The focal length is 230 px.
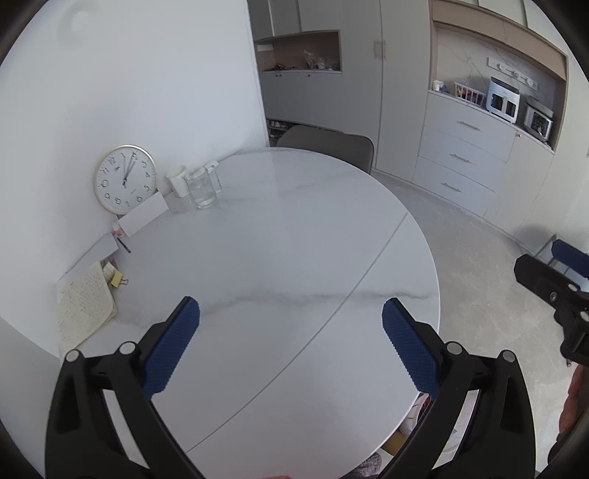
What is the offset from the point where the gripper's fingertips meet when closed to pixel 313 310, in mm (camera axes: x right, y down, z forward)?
(48, 111, 326)

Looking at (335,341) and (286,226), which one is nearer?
(335,341)

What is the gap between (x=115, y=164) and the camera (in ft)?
1.899

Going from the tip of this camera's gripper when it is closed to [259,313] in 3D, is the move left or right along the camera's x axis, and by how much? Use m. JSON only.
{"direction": "left", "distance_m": 0.065}

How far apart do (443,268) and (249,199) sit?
1362 mm

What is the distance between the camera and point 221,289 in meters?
0.510

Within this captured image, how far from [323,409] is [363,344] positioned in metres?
0.150

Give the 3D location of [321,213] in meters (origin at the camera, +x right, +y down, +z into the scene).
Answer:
(0.090, -0.078, 0.655)

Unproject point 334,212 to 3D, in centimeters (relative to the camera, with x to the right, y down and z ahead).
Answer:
(12.9, -8.0, 65.0)

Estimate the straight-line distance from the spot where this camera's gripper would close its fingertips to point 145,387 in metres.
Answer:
0.093

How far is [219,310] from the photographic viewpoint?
1.553ft

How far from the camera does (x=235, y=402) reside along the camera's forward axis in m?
0.336

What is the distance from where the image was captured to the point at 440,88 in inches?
47.82

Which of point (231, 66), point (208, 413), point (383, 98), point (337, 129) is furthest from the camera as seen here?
point (337, 129)

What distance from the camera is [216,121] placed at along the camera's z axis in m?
0.849

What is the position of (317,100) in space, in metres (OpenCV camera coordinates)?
(0.282, -1.425, 1.996)

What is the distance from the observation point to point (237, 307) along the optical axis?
18.77 inches

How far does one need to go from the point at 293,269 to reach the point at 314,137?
658mm

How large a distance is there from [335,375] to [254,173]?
734mm

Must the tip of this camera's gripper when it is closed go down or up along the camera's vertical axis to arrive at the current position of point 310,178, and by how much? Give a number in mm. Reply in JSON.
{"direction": "up", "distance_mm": 254}

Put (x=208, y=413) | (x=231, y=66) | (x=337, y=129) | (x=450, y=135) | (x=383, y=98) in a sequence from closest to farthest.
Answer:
(x=208, y=413), (x=231, y=66), (x=450, y=135), (x=383, y=98), (x=337, y=129)

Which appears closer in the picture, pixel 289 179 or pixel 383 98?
pixel 289 179

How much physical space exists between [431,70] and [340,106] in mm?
980

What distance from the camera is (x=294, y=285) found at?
0.502m

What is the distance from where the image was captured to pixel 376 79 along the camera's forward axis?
57.15 inches

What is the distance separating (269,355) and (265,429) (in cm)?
15.2

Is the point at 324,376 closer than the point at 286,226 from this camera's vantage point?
Yes
